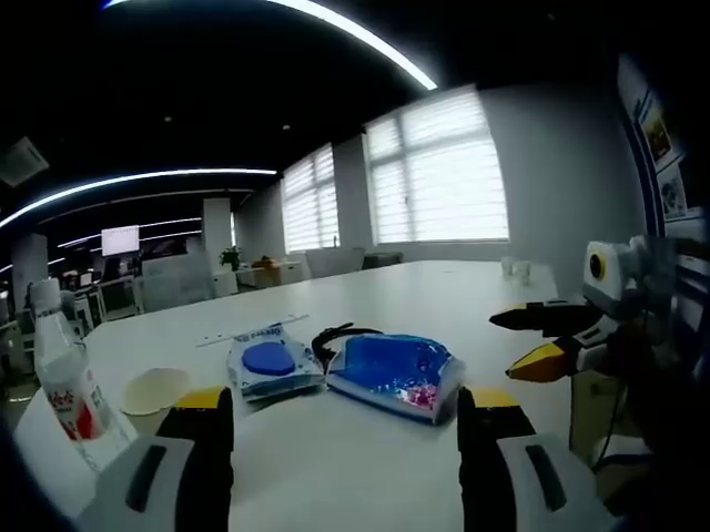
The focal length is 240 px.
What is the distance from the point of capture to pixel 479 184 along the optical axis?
1.820 meters

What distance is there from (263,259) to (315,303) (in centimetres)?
332.1

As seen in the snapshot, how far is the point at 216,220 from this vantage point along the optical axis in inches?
188.86

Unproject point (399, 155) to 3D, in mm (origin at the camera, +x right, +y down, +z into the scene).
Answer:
(567, -1462, 2405)

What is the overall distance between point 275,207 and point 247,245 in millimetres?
1647

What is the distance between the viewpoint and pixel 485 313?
0.451m

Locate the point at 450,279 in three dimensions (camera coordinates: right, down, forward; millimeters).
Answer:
(399, -8, 880)

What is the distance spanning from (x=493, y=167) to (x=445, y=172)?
51.9cm

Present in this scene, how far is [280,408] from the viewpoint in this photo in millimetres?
222

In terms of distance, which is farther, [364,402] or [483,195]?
[483,195]

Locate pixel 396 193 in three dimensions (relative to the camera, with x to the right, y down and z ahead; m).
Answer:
(0.526, -1.021, 2.547)

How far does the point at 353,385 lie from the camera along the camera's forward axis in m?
0.232

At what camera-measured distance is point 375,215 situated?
282.4cm

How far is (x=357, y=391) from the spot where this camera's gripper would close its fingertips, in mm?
121

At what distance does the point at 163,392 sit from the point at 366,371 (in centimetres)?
20.0

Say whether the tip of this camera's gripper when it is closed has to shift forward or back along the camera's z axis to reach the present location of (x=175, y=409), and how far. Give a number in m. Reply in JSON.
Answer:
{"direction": "back", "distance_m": 0.064}

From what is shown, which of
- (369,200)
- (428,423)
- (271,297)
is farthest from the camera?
(369,200)

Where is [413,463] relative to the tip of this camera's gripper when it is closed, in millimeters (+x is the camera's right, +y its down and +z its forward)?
(50, 90, 12)

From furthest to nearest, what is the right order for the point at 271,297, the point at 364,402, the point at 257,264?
the point at 257,264 > the point at 271,297 > the point at 364,402

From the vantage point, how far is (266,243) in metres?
5.002

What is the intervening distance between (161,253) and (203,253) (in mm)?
4574

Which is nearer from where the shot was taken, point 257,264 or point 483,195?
point 483,195

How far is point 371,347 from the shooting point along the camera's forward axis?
0.853ft

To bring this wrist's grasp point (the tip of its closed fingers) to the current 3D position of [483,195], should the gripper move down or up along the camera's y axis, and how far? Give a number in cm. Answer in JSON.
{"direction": "up", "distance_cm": 85.0}

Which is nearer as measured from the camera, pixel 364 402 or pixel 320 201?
pixel 364 402

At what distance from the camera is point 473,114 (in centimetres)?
165.5

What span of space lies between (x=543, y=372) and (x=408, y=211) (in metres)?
2.541
